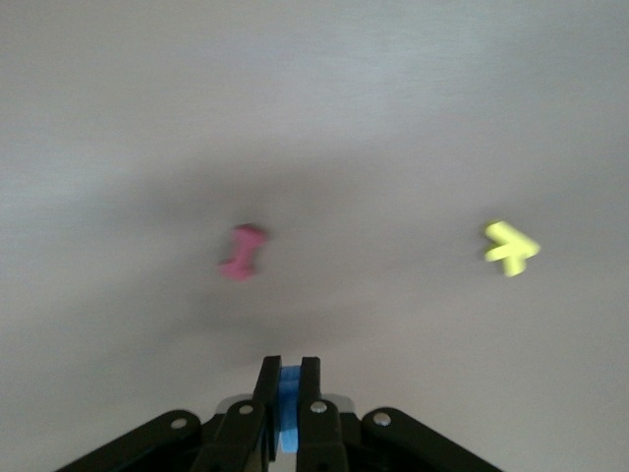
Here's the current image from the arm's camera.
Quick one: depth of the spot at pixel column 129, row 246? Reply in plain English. The depth at the spot at pixel column 129, row 246 is 23.3 centimetres.
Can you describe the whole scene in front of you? I see a plain grey surface with two small letter-shaped pieces on it, a pink one on the left and a yellow one on the right. My black gripper fingers come in from the bottom, with something blue between them. The view is slightly blurry, and soft shadows fall across the surface.
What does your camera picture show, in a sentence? It shows my black gripper, with something blue between its fingers, near a pink piece and a yellow piece on a plain grey surface.
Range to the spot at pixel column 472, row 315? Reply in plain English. Seen from the camera, the spot at pixel column 472, row 315 lies at a depth of 25.3 centimetres.
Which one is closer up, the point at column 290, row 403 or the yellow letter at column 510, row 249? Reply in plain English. From the camera's viewpoint, the closer of the point at column 290, row 403 and the yellow letter at column 510, row 249 is the point at column 290, row 403.
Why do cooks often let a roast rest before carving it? Resting helps the meat hold on to its juices when it's cut.
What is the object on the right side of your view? It's a yellow letter-shaped piece that looks like a K.
